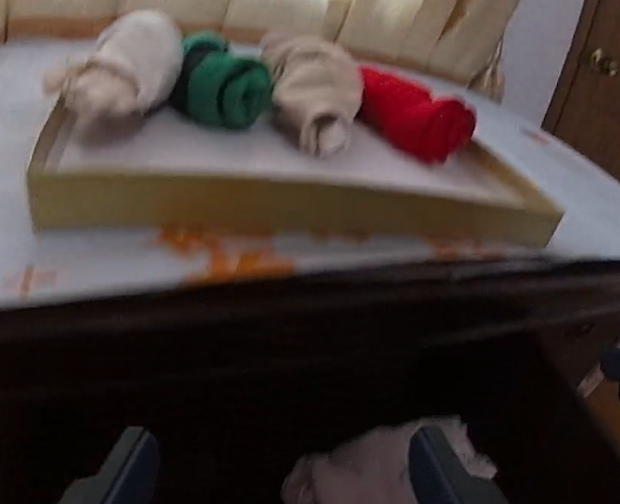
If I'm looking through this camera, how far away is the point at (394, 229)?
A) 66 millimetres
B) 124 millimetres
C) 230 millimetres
C)
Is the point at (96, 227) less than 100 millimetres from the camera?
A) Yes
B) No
B)
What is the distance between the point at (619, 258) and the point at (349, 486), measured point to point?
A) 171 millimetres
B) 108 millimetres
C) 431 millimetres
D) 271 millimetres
D)
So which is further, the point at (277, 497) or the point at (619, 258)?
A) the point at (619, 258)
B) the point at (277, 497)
A)
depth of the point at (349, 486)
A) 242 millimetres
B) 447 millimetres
A)
